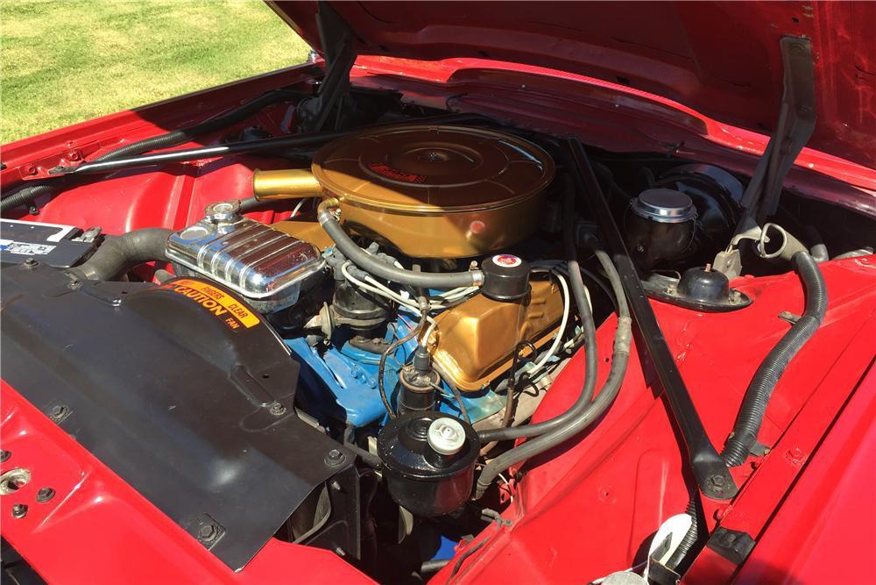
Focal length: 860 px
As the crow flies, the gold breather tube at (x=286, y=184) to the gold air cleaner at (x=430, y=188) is 0.35 m.
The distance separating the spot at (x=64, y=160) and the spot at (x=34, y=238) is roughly 0.27 m.
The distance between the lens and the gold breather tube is 1.68 m.
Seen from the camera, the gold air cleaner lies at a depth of 1.48 m.
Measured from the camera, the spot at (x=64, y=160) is 1.81 m away.
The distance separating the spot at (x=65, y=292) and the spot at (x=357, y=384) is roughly 0.51 m.
